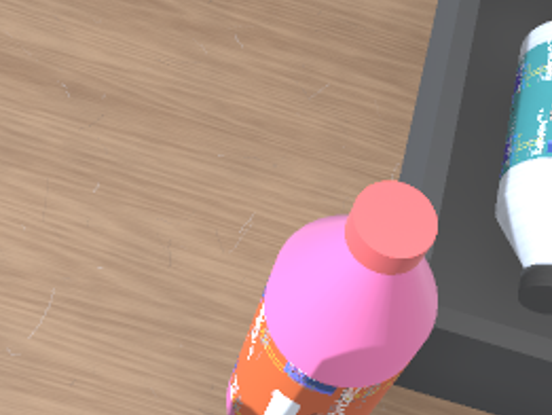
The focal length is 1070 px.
Q1. the depth at the bottle at (335, 327)?
A1. About 15 inches.

Q2. depth from camera for the spot at pixel (534, 301)
A2. About 21 inches.

Q3. What depth would a depth sensor at the camera report for the spot at pixel (326, 318)?
A3. About 15 inches.

Q4. In the actual world, the bottle at (335, 327) is how far from the spot at pixel (273, 392)?
A4. About 3 inches.

Q5. Please determine whether the spot at pixel (273, 392) is closer to the camera than the spot at pixel (68, 140). Write 1 for yes and 0 for no.
A5. 1

